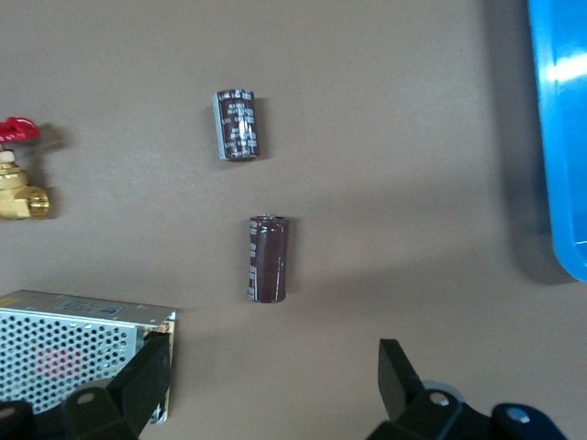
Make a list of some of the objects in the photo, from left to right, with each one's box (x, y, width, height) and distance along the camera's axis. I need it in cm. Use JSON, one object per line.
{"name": "metal power supply", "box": [0, 291, 176, 122], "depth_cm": 25.7}
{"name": "brass valve", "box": [0, 151, 50, 68], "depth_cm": 25.5}
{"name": "brown cylindrical capacitor", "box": [213, 89, 47, 71], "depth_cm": 24.4}
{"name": "brown cylindrical capacitor", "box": [249, 215, 41, 88], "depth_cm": 25.4}
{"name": "blue plastic bin", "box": [529, 0, 58, 281], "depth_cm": 26.6}

